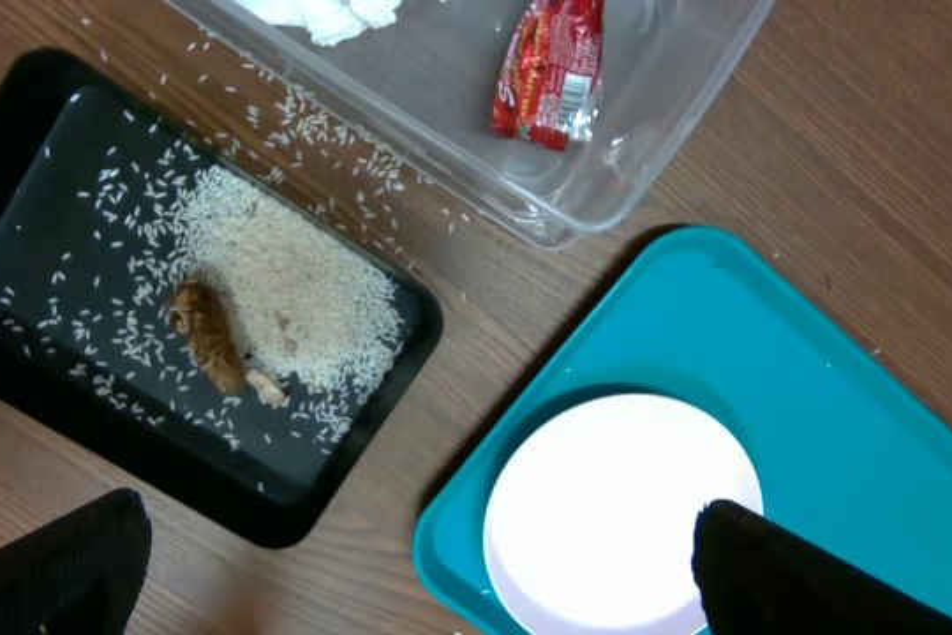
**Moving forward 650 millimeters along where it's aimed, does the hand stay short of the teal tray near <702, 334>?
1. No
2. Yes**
1

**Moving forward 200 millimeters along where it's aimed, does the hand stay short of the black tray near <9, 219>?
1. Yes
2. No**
1

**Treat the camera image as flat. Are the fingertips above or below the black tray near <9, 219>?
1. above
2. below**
2

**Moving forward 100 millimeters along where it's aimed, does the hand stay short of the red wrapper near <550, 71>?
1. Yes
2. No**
1

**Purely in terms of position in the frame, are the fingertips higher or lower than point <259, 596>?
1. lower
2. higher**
2

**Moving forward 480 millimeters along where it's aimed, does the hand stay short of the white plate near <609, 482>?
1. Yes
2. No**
2

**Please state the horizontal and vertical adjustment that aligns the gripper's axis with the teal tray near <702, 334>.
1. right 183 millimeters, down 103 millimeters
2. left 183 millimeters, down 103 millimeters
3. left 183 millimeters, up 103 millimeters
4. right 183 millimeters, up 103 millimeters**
1

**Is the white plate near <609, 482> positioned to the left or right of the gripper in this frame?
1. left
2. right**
2

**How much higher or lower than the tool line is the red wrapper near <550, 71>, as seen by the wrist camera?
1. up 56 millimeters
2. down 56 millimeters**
1

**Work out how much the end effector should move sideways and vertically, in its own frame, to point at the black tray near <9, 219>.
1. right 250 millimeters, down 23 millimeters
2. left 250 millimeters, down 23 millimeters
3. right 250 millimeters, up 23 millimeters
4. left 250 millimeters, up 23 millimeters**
2

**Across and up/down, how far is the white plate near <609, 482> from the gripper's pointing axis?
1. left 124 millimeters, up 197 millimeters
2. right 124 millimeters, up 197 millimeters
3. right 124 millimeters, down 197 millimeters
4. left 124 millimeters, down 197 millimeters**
3

